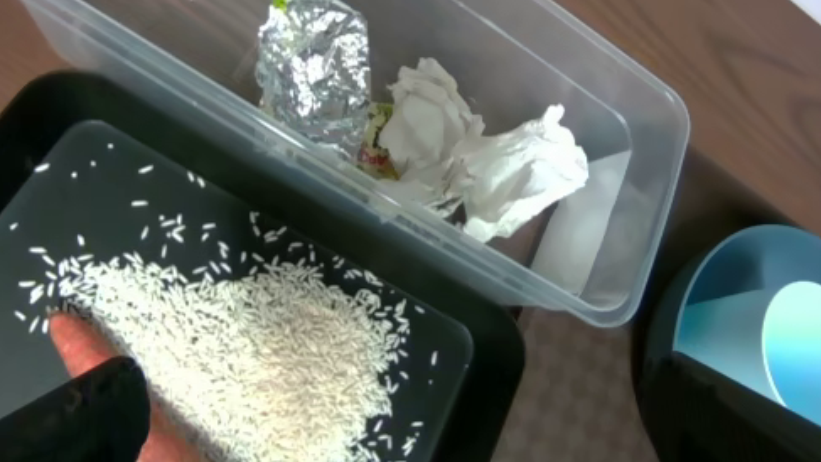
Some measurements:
Input: gripper axis vs the silver foil wrapper: inside 0.02m?
Output: nope
Input: Is the black tray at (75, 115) further left than the gripper is?
Output: yep
Input: Please say if the light-blue cup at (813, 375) is on the left or right of the tool.
Output: right
Input: How far is the black tray from me, looking through this camera in metres?
Output: about 0.267m
